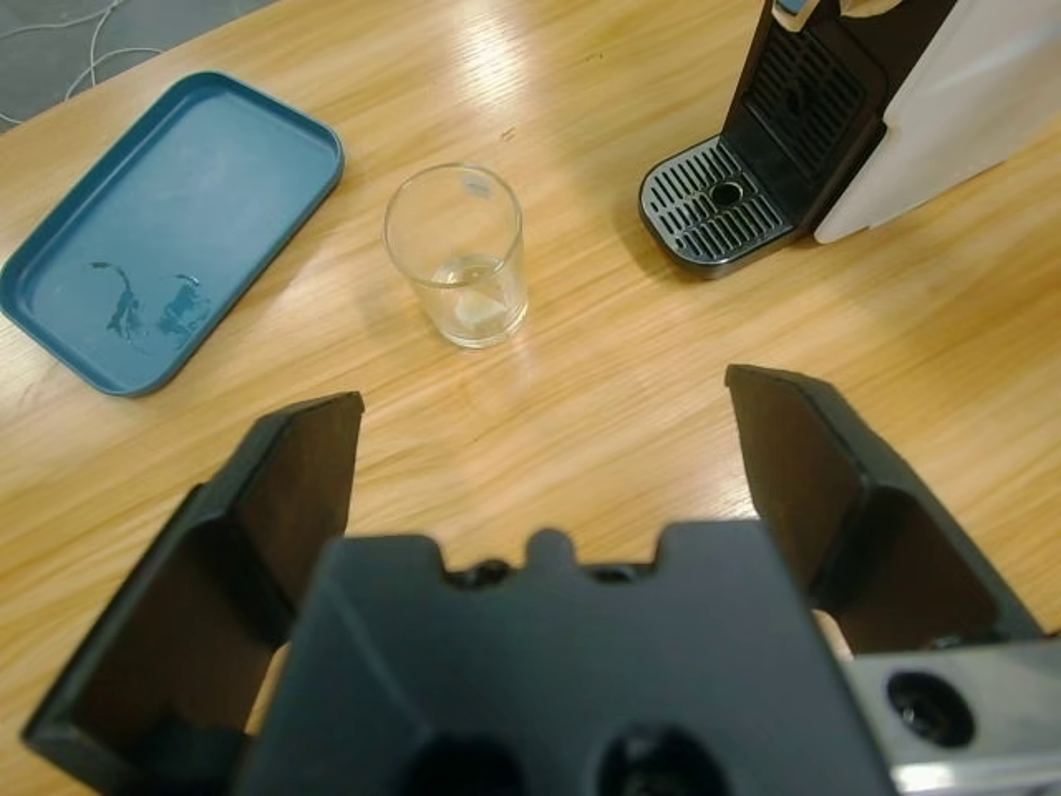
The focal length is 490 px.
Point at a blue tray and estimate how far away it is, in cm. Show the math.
Position in the image: (171, 224)
Edge pixels: (57, 358), (275, 100)
Size in the image = sqrt((275 - 57)**2 + (358 - 100)**2) = 338 px
Actual size ~ 24.4 cm
Distance = focal length * actual size / size in the image = 490 * 24.4 / 338 = 35.4 cm
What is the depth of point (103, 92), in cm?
39.3
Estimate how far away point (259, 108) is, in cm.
37.8
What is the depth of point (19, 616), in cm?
29.4
